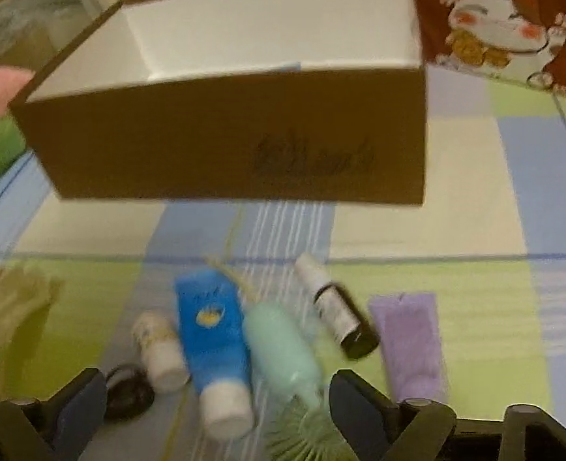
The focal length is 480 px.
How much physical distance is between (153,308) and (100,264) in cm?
7.6

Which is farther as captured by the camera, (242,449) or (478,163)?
(478,163)

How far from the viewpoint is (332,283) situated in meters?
0.313

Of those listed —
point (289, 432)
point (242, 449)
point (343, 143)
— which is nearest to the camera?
point (289, 432)

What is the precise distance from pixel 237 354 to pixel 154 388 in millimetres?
61

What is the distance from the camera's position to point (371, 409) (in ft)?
0.344

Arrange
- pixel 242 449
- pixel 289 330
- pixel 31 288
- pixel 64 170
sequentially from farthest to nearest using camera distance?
pixel 64 170
pixel 31 288
pixel 289 330
pixel 242 449

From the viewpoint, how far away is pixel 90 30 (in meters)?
0.481

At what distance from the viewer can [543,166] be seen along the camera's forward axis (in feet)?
1.251

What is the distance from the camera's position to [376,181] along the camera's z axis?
35.9 cm

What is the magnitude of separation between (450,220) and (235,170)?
6.66 inches

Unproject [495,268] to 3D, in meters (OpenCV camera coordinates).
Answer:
(0.150, 0.024, 0.320)

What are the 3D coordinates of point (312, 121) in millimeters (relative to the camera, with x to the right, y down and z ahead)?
(21, -75, 331)

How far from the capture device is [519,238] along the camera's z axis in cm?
33.4

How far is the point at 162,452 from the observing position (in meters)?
0.262

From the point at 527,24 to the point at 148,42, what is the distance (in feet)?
1.449

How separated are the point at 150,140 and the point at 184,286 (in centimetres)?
11.8

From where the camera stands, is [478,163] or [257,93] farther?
[478,163]

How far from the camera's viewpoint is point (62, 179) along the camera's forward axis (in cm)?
42.5

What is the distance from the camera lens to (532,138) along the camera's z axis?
408 millimetres

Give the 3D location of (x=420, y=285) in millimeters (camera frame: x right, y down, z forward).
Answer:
(94, 36, 322)

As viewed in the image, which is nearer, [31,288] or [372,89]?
[372,89]

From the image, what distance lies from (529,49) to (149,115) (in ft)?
1.245
